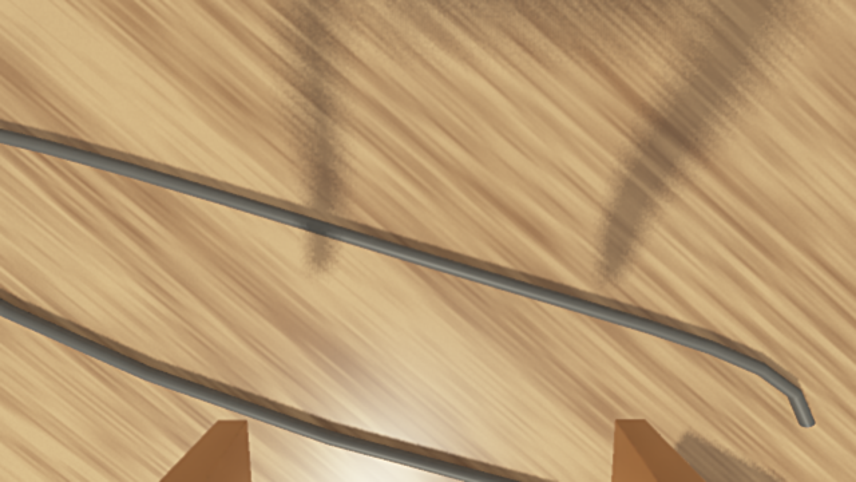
[request] Is pixel 110,364 to the gripper's left or to its right?
a. right b. left
[reply] b
[request] I need to center on pixel 312,23. Shift left or right?
a. left b. right
[reply] a
[request] Quick one: fingertip distance to pixel 50,422?
a. 132 millimetres b. 268 millimetres c. 65 millimetres
[reply] a
[request] Which way in the onboard image, up or down, gets the tool pointing at pixel 312,23?
a. down b. up
[reply] b
